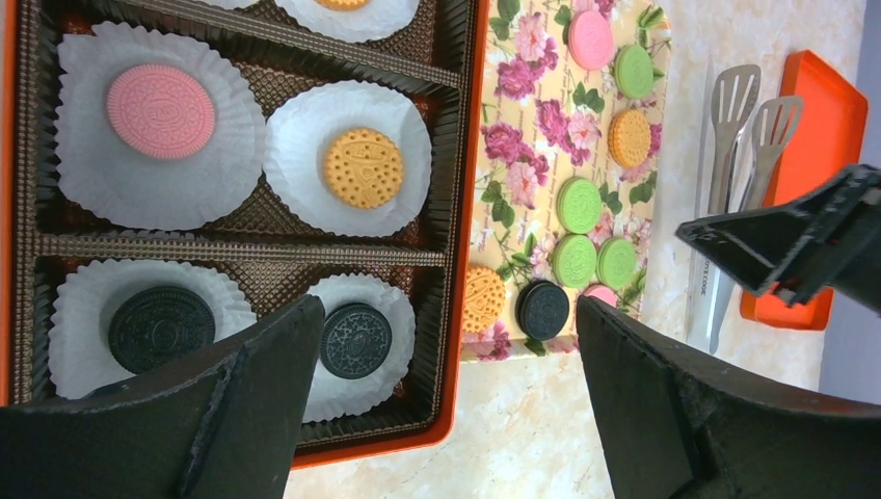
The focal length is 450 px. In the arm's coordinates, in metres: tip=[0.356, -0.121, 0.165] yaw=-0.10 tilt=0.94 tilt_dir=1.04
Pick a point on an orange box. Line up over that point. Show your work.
Orange box: pixel (364, 449)
Where the gripper would land: (337, 274)
Gap right in the image ~ 0.007 m
Gap up in the image ~ -0.096 m
Image right, in the arm's axes = (cos(yaw), sin(yaw)) = (cos(-0.10), sin(-0.10)) = (0.995, -0.100)
Image up, in the arm's axes = (-sin(yaw), cos(yaw)) = (0.100, 0.995)
Move = gap right * image right + gap up * image up = 0.007 * (0.995, -0.100) + (-0.096) * (0.100, 0.995) = (-0.003, -0.096) m
Goal = tip + move = (0.356, -0.121) + (-0.003, -0.096) = (0.353, -0.217) m
Length of the move = sqrt((-0.003)**2 + (-0.096)**2) = 0.096 m
Already lined up (within 0.02 m)? 0.096 >= 0.02, so no
